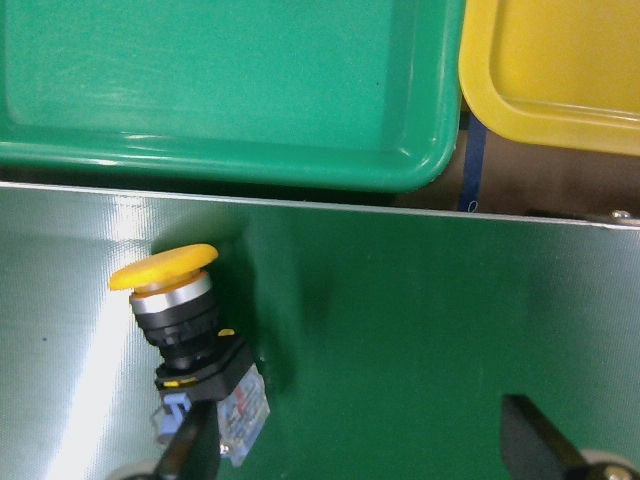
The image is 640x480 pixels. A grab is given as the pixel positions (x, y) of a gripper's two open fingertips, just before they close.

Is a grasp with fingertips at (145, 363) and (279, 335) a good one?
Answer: Yes

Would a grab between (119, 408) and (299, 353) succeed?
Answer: Yes

